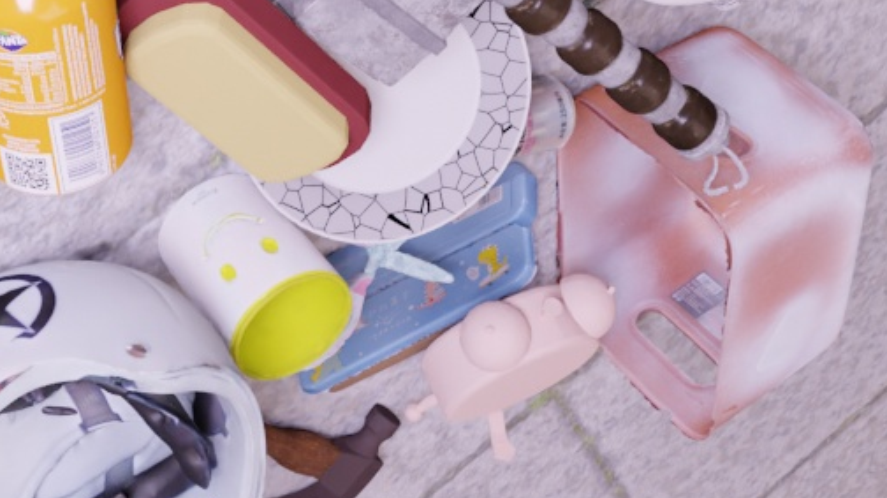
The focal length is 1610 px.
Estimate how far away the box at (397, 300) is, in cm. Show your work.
Edge pixels: (299, 375), (536, 255)
Physical span: about 19.2 cm
Span in the image = sqrt((536 - 299)^2 + (375 - 255)^2) = 266 px
Depth = focal length * physical span / span in the image = 1610 * 19.2 / 266 = 116.2 cm
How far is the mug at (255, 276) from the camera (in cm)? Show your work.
Edge pixels: (193, 187), (321, 361)
Physical span: about 13.3 cm
Span in the image = sqrt((321 - 193)^2 + (361 - 187)^2) = 216 px
Depth = focal length * physical span / span in the image = 1610 * 13.3 / 216 = 99.1 cm
